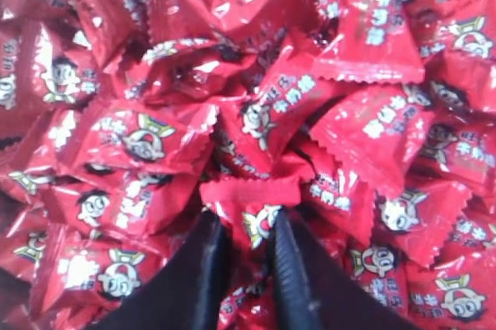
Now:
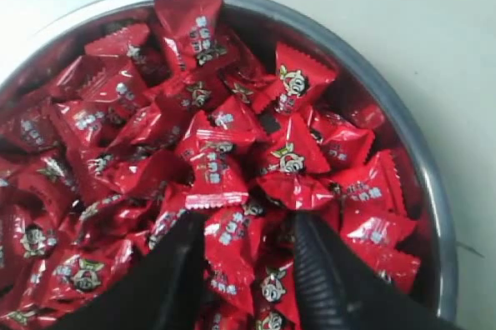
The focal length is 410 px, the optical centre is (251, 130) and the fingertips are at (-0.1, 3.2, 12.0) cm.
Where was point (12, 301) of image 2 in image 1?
[18, 157]
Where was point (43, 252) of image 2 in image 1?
[73, 100]
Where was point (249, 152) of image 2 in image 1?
[418, 15]
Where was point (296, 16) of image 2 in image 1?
out of view
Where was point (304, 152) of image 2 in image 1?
out of view
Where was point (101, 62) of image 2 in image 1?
out of view
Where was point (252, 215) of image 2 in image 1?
[419, 104]
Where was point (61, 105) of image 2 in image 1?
out of view
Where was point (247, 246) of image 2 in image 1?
[403, 146]
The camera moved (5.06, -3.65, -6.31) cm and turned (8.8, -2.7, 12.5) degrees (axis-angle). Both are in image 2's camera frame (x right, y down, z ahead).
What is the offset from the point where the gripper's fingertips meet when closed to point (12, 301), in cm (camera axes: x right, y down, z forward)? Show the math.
Same point in image 1: (18, 157)
Lens distortion: small
Corrected for the turn = (18, 157) rotated by (-8.8, 2.7, -12.5) degrees = (54, 268)
Parallax in x = 54 − 12 = 42 px
Pixels from centre = 54 − 251 = -197 px
Depth = (focal length × move right − pixels from centre × move ahead) ÷ parallax = (410 × 5.06 − (-197) × (-6.31)) ÷ 42 = (2074.6 − 1243.07) ÷ 42 = 831.53 ÷ 42 = 19.8 cm
Right of the camera = (x − centre x) × depth ÷ focal length = (12 − 251) × 19.8 ÷ 410 = -11.5 cm
Down from the camera = (y − centre y) × depth ÷ focal length = (301 − 130) × 19.8 ÷ 410 = 8.3 cm
Offset = (right, down, depth) − fingertips = (-11.5, 8.3, 19.8) − (-0.1, 3.2, 12.0) = (-11.4, 5.1, 7.8) cm
Is that point where the fingertips would close? no
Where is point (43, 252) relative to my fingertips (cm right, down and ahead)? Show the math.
Same point in image 1: (73, 100)
Lens distortion: small
Corrected for the turn = (73, 100) rotated by (-8.8, 2.7, -12.5) degrees = (99, 199)
Parallax in x = 99 − 43 = 56 px
Pixels from centre = 99 − 251 = -152 px
Depth = (focal length × move right − pixels from centre × move ahead) ÷ parallax = (410 × 5.06 − (-152) × (-6.31)) ÷ 56 = (2074.6 − 959.12) ÷ 56 = 1115.48 ÷ 56 = 19.9 cm
Right of the camera = (x − centre x) × depth ÷ focal length = (43 − 251) × 19.9 ÷ 410 = -10.1 cm
Down from the camera = (y − centre y) × depth ÷ focal length = (252 − 130) × 19.9 ÷ 410 = 5.9 cm
Offset = (right, down, depth) − fingertips = (-10.1, 5.9, 19.9) − (-0.1, 3.2, 12.0) = (-10.0, 2.7, 7.9) cm
Is that point where the fingertips would close? no
